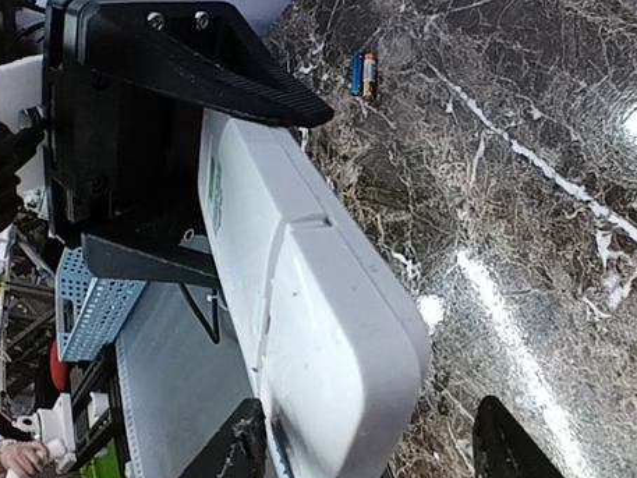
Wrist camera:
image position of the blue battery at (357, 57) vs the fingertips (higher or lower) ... Higher.
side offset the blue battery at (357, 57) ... Left 1.1 cm.
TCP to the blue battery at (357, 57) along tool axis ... 36.4 cm.
